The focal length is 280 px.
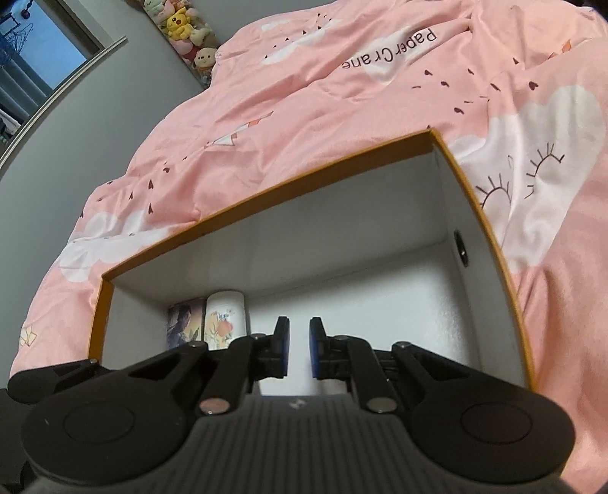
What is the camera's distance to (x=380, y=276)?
0.215 metres

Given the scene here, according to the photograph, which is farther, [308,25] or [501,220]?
[308,25]

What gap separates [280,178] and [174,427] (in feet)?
0.723

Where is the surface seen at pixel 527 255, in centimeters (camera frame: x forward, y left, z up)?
(15.1, -15.8, -0.1)

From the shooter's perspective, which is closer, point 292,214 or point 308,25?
point 292,214

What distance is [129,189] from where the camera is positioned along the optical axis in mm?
383

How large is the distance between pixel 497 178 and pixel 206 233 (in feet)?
0.713

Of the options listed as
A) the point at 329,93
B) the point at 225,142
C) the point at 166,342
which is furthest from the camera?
the point at 329,93

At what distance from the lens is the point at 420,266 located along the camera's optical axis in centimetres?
20.2

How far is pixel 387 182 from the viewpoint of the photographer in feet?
0.451

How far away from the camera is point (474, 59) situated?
0.844 feet

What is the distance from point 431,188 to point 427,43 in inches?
12.99

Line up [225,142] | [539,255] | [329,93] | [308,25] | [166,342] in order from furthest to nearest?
[308,25] > [329,93] > [225,142] > [166,342] > [539,255]

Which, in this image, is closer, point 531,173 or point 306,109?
point 531,173

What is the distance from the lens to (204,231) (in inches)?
6.66

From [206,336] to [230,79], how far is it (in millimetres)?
505

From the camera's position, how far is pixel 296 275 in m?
0.226

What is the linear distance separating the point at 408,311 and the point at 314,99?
310 millimetres

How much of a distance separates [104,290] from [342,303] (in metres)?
0.213

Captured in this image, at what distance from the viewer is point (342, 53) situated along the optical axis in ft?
1.205

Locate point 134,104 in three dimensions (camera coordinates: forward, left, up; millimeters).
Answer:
(1142, 864, 782)

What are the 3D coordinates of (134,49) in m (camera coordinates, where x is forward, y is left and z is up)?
(1.060, 0.923, 1.138)

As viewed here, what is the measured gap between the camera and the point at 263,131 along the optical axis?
29.5cm
